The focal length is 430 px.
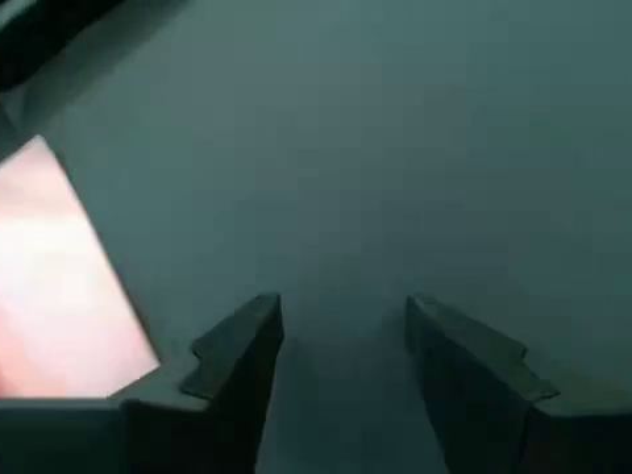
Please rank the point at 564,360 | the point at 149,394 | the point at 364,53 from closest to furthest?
the point at 149,394
the point at 564,360
the point at 364,53

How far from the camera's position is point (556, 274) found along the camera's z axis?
0.110 metres

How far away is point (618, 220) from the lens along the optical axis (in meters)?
0.112

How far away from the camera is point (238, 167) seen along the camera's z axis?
13.0 cm

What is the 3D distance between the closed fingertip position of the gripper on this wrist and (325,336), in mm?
8

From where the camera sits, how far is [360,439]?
0.105 m

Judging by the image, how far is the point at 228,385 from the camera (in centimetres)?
6.1

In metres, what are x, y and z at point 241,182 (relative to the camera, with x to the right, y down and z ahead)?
(-0.023, -0.017, 0.129)

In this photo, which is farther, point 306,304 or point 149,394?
point 306,304

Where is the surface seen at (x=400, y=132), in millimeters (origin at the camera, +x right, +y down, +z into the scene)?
(25, -31, 127)

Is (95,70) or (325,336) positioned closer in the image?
(325,336)

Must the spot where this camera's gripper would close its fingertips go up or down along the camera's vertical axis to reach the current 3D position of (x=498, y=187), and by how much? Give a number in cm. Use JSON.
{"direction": "up", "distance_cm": 3.4}

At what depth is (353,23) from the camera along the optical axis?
0.458 ft

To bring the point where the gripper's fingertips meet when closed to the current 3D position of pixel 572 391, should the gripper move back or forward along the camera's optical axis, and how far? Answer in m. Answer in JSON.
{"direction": "back", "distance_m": 0.049}

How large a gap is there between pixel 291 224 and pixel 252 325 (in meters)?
0.046

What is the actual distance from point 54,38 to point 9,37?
0.045ft

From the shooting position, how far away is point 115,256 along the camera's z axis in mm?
128

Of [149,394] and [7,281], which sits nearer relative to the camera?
[149,394]

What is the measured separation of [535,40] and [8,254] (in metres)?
0.177

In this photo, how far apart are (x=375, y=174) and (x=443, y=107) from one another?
1.13 inches

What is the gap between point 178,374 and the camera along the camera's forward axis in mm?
63

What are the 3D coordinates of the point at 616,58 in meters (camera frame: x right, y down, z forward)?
(0.086, -0.051, 0.124)

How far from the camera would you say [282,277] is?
0.119 m

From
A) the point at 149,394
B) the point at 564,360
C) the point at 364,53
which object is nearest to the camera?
the point at 149,394

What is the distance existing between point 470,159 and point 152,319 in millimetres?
102

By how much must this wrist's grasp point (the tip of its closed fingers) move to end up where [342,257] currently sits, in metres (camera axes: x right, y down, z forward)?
(0.001, -0.014, 0.009)
